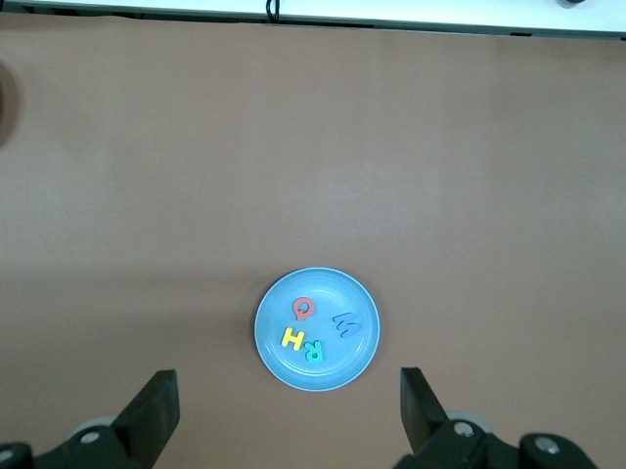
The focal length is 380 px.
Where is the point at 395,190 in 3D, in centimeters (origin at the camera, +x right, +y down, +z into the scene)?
(13.0, -7.5, 61.7)

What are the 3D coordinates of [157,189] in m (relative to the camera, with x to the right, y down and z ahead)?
(-0.253, -0.076, 0.605)

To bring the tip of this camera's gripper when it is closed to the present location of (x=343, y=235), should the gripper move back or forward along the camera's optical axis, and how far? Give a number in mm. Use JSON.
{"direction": "forward", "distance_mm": 451}

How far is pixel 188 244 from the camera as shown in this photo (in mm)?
608

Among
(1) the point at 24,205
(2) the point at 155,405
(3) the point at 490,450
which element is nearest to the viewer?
(3) the point at 490,450

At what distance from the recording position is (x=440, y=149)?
0.618 m

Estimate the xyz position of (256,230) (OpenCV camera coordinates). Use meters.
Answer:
(-0.095, -0.010, 0.611)

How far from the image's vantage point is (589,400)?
0.631 m

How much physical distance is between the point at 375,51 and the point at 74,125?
1.637ft

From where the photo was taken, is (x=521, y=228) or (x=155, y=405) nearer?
(x=155, y=405)

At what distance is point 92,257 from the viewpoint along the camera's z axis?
0.603 meters

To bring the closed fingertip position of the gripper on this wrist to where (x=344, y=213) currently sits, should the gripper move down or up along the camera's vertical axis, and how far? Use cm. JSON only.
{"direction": "up", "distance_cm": 9.6}

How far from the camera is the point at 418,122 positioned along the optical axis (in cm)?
61.7

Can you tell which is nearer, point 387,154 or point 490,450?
point 490,450

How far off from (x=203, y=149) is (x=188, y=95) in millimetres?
92

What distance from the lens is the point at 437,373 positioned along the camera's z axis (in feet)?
2.041

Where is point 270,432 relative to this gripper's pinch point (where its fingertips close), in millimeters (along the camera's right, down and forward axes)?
(-63, 262, 451)

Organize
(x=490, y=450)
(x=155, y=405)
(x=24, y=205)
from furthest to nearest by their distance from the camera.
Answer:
(x=24, y=205) → (x=155, y=405) → (x=490, y=450)

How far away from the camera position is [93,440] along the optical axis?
101mm

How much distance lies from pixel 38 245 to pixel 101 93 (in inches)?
10.40

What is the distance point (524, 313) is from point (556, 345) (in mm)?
77

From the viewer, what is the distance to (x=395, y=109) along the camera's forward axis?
616mm

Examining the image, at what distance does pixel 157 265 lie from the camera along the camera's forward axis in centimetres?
60.6

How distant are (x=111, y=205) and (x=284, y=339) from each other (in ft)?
1.151

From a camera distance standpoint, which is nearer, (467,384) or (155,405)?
(155,405)

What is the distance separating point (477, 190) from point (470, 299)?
7.13 inches

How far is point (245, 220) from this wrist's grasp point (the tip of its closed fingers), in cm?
46.6
